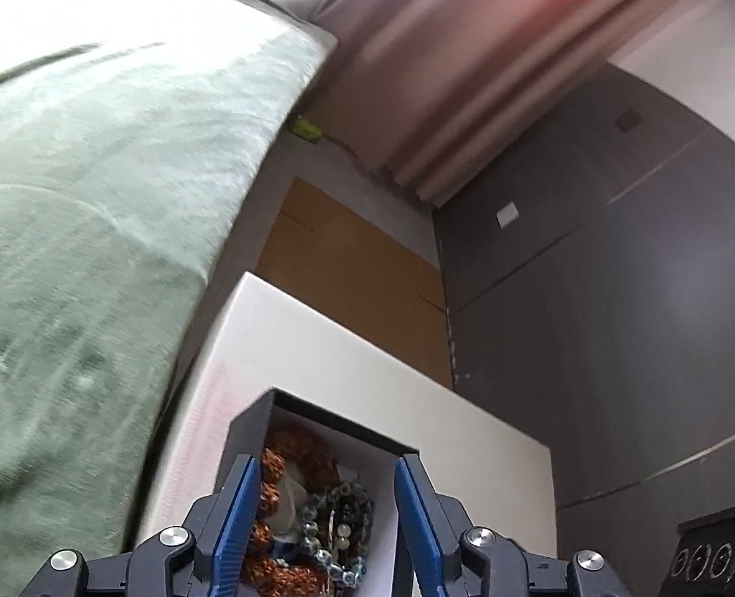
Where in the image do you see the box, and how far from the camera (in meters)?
(249, 430), 0.171 meters

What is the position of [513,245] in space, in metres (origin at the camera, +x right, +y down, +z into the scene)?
(0.494, -0.193, 1.232)

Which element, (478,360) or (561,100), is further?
(561,100)

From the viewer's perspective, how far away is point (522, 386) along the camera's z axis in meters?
0.935

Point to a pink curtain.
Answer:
[460, 58]

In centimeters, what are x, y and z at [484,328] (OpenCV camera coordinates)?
(36.6, 8.6, 116.3)

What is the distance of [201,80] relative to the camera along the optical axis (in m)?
0.435

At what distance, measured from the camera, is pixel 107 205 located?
0.235m

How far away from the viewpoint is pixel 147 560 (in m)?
0.056

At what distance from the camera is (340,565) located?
17.1cm

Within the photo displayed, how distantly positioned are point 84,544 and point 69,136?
32.5cm

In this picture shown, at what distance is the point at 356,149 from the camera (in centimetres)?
153.2

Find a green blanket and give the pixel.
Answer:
(10, 213)

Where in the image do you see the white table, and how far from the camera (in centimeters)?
[484,478], 33.4 centimeters

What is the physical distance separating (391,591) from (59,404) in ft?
0.681

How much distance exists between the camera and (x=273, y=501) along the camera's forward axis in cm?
14.9

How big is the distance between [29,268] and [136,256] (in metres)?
0.078

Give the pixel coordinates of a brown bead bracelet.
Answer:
(283,573)

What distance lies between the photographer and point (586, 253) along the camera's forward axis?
3.129ft

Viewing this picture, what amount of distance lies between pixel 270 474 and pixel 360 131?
151.9cm

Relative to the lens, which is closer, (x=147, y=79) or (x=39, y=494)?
(x=39, y=494)

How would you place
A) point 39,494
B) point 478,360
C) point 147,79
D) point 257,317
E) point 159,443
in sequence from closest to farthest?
point 39,494, point 159,443, point 257,317, point 147,79, point 478,360
